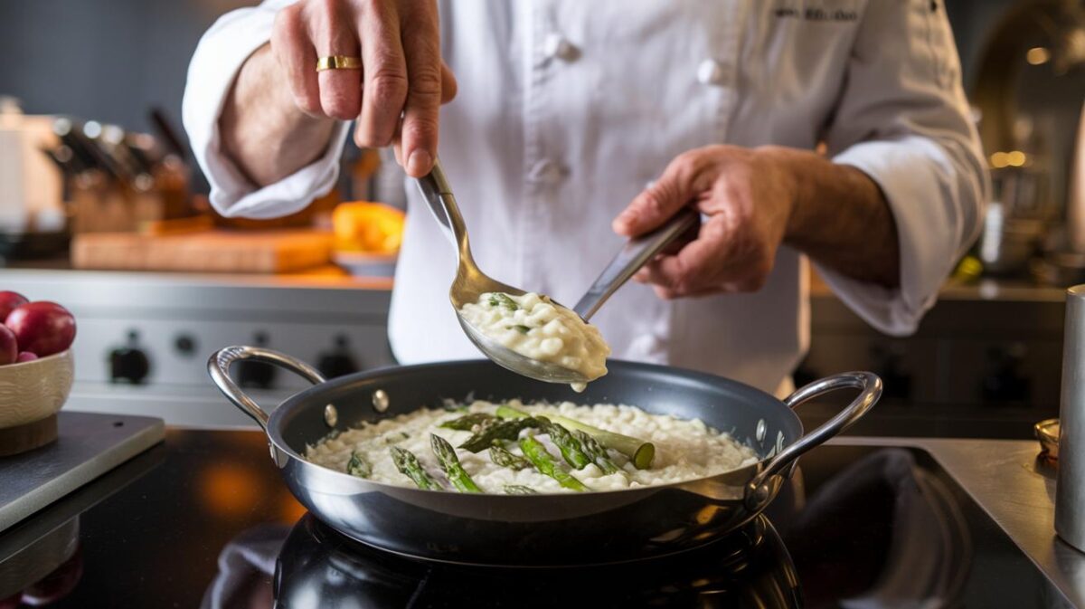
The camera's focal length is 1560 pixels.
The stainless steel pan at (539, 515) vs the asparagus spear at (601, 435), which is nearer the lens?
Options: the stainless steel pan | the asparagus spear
the stainless steel pan
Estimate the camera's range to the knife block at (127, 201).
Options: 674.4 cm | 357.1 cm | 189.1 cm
189.1 cm
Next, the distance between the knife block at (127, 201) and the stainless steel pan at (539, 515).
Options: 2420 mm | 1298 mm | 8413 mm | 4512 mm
1298 mm
